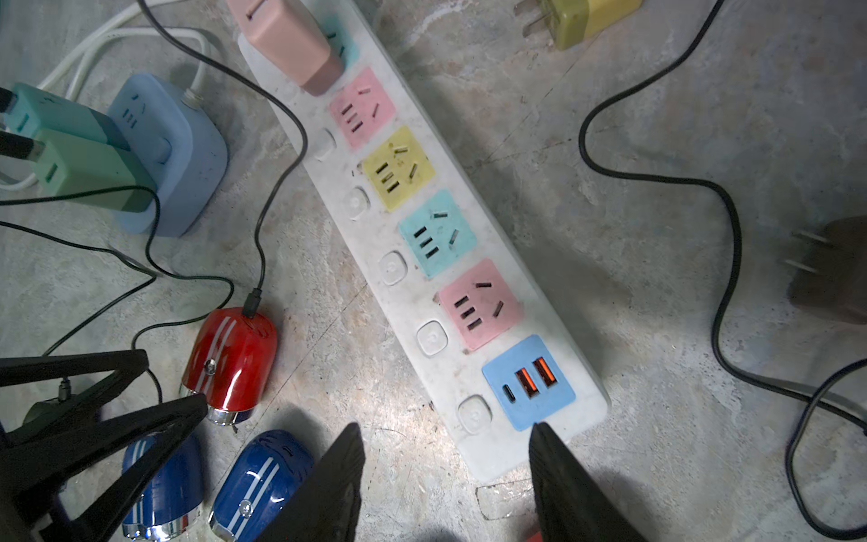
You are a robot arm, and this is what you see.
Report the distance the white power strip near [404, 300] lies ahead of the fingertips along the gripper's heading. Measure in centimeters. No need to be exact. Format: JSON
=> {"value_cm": 8}
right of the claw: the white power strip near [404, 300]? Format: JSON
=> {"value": false}
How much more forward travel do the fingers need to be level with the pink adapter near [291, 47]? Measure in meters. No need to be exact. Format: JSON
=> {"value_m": 0.12}
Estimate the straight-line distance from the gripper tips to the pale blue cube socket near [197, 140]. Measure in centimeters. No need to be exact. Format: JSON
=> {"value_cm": 25}
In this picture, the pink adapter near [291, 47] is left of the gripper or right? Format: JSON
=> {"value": "left"}
